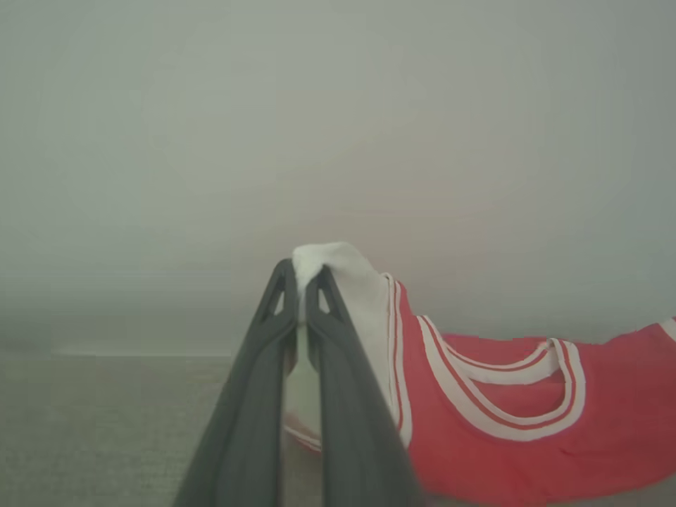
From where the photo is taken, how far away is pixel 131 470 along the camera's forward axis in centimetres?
18.0

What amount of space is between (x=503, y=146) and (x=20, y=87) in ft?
1.472

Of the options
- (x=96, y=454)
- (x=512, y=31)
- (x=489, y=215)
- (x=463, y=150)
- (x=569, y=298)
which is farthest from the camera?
(x=569, y=298)

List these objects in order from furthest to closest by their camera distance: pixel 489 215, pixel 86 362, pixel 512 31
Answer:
1. pixel 489 215
2. pixel 512 31
3. pixel 86 362

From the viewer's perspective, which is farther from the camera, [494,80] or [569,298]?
[569,298]

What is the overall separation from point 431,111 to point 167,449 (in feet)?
1.103

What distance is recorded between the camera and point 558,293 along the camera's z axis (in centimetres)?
50.1

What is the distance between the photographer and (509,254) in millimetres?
445

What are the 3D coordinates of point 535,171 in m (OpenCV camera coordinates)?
(0.213, -0.089, 0.380)

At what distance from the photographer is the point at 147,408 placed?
21.2cm

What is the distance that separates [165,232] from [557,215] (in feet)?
1.481

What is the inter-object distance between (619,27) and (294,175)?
32.7 cm

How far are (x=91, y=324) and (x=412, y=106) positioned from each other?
0.447 m

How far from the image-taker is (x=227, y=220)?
364mm

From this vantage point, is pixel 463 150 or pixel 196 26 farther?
pixel 463 150

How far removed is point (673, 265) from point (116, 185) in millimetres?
731

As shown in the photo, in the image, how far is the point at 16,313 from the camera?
1.270ft

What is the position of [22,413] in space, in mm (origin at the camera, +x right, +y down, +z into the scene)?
(-187, 95, 188)

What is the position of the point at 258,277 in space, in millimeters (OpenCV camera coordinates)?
(-96, 28, 413)

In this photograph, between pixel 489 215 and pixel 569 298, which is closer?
pixel 489 215

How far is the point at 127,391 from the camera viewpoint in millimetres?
218

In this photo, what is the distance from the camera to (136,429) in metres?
0.199

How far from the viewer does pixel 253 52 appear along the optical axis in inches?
10.83
